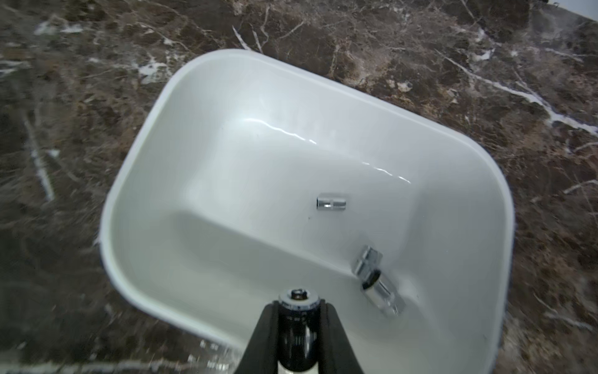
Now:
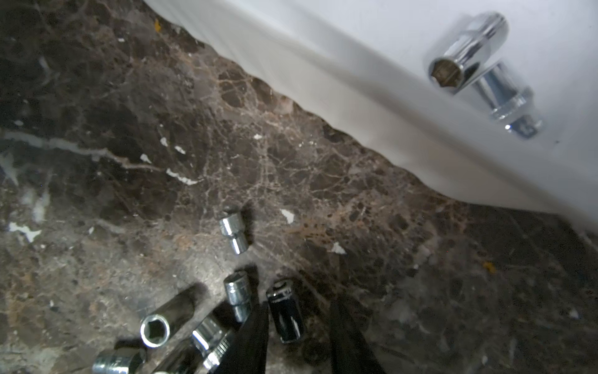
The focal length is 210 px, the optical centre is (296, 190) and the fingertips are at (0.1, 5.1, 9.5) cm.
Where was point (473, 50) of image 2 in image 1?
[362, 266]
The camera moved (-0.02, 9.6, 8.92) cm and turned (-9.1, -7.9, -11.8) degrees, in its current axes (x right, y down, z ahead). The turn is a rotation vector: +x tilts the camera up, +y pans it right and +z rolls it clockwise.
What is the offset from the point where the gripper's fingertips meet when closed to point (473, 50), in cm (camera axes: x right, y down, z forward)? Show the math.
Match in image 1: (362, 266)
Lens distortion: small, but non-square pixels can throw off triangulation
Depth by eye: about 8.3 cm
Right of the camera: about 7.1 cm
Down from the camera: about -5.2 cm
Offset = (right, down, depth) - fingertips = (7.1, -5.2, 8.3) - (0.1, 5.1, 9.5) = (7.0, -10.3, -1.2) cm
Between the fingers? no
